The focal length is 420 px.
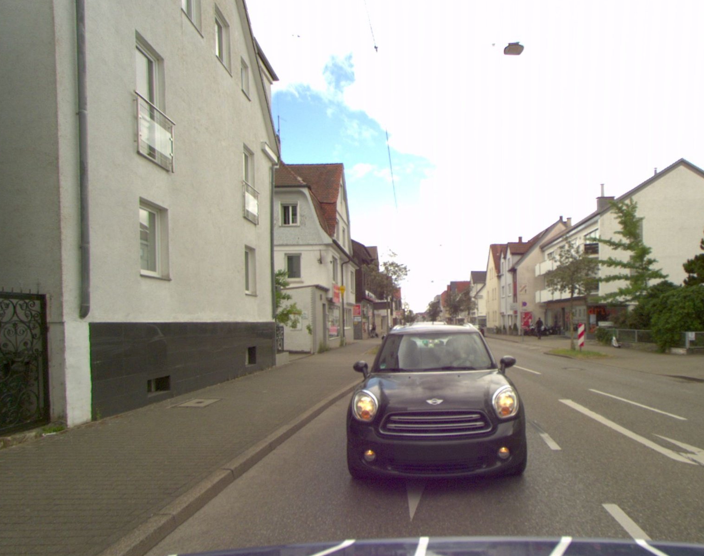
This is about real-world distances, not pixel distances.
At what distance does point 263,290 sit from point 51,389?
26.2 ft

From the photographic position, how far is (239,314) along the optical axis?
1228 centimetres

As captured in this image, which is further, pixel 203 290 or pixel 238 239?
pixel 238 239

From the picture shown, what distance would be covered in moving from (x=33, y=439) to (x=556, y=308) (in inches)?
1565

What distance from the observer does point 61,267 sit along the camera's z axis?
6653 mm

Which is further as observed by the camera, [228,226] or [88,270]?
[228,226]

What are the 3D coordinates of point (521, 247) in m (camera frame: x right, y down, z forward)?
(19.57, -3.55, 46.12)

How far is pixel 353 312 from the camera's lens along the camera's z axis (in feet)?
110

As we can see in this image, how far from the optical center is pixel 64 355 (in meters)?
6.53

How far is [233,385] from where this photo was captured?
11.4 metres

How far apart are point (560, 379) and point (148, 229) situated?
10.7 metres

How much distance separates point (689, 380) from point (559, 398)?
16.0ft

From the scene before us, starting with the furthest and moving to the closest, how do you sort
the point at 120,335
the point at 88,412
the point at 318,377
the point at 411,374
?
the point at 318,377
the point at 120,335
the point at 88,412
the point at 411,374

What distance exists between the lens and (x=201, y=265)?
10410mm

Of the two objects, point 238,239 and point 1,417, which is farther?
point 238,239

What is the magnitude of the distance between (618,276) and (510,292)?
19548mm

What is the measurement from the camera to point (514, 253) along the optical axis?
45.5 m

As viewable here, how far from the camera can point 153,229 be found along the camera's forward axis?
901 cm

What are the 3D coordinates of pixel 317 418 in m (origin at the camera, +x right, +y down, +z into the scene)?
(-0.55, 2.47, 7.34)

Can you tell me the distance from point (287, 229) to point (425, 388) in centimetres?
2128

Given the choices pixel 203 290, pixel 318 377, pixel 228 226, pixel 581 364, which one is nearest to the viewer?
pixel 203 290

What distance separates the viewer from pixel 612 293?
2746cm

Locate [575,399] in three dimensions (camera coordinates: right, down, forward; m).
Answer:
(4.76, 2.55, 8.05)
